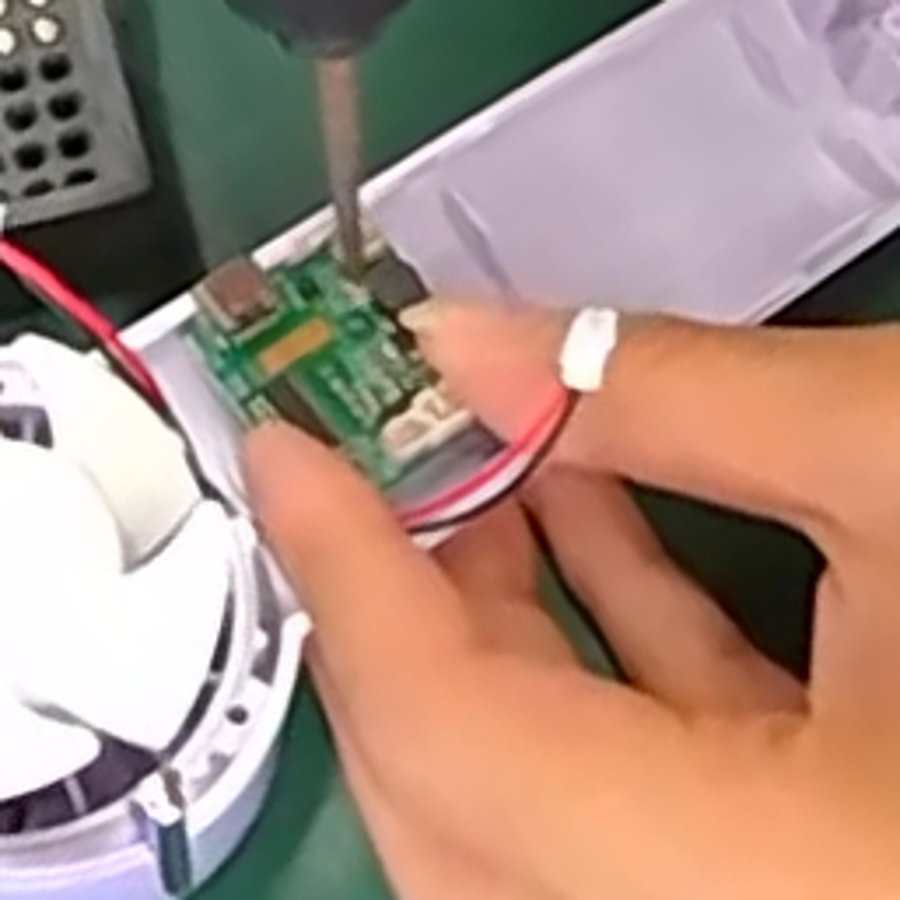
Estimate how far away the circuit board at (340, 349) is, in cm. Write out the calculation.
Endpoints: (247, 258), (421, 486)
True size ≈ 3.4 cm
Size in pixels = √((421 - 247)² + (486 - 258)²) = 287 px
Focal length ≈ 1970 px
Depth = focal length × true size / size in pixels = 1970 × 3.4 / 287 = 23.3 cm
